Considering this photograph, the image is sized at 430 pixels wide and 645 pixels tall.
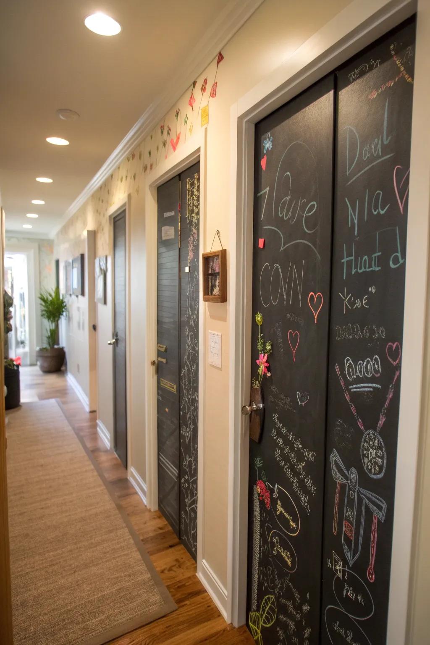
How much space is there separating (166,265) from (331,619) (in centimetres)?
180

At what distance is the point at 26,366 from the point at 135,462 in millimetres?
5456

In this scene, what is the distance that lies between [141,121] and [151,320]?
126 cm

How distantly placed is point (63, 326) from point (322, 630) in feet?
21.2

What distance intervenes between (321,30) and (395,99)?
12.6 inches

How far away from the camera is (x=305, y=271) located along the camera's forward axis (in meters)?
1.19

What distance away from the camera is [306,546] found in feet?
4.00

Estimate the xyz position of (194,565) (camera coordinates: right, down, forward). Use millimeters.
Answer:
(-110, 1290, 2000)

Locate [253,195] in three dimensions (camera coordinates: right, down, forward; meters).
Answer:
(0.15, -0.49, 1.45)

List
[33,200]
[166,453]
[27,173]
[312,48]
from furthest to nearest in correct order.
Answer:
1. [33,200]
2. [27,173]
3. [166,453]
4. [312,48]

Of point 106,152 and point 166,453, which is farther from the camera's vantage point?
point 106,152

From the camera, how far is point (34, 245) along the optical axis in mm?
7488

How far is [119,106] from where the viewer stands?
2.21 meters

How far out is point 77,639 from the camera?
1558mm

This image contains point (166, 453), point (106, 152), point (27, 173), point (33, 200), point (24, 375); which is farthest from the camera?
point (24, 375)

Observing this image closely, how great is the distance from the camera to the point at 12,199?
15.4 feet

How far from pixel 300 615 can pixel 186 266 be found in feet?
5.11

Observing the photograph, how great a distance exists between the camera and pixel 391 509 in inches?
35.5

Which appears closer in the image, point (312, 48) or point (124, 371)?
point (312, 48)

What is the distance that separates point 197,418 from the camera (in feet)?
6.37

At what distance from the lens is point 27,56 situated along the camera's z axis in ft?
5.60

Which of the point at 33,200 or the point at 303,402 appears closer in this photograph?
the point at 303,402

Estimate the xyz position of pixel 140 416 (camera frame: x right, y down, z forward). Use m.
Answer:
(-0.54, 0.68, 2.72)
